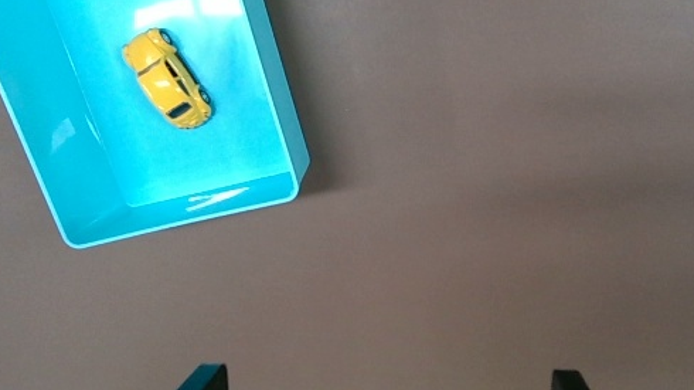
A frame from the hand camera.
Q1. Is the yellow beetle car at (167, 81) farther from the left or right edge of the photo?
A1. right

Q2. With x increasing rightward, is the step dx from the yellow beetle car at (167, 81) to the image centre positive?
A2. yes

